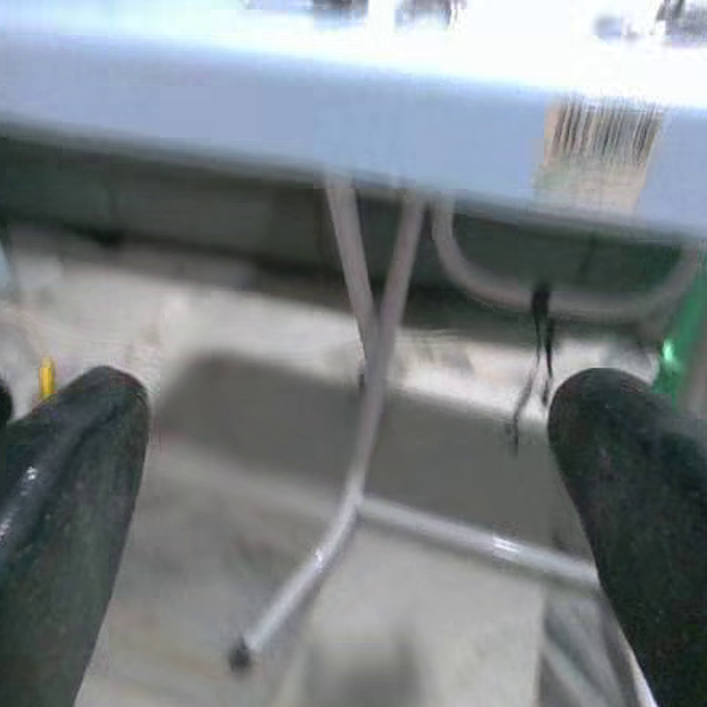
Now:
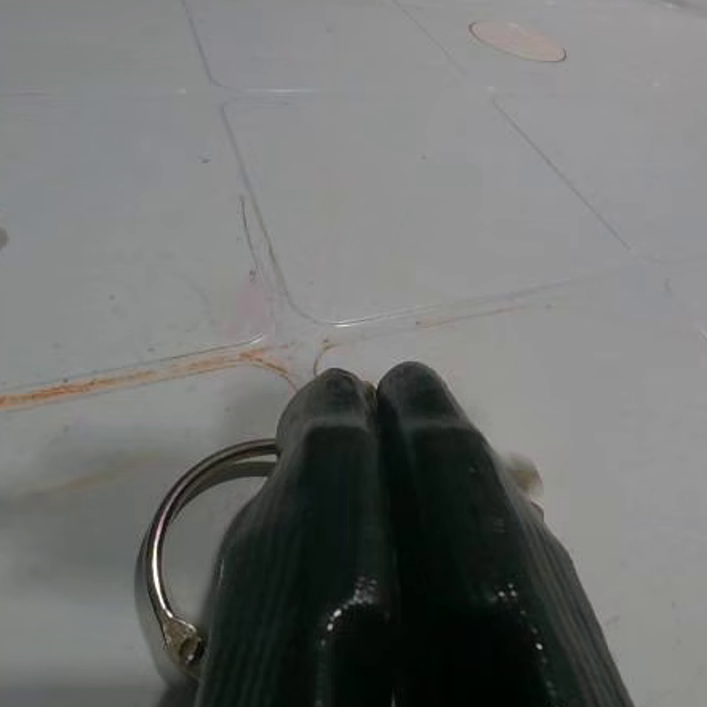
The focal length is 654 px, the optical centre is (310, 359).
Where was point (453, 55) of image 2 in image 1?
out of view
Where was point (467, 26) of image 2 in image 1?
out of view
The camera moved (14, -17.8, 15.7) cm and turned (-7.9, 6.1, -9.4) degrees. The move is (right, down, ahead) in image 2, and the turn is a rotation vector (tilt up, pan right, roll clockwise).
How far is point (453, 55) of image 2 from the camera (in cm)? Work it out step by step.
In image 1: out of view, so can't triangulate
Depth ≈ 27.7 cm
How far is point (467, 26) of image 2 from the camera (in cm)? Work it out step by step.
In image 1: out of view, so can't triangulate
Depth ≈ 31.2 cm
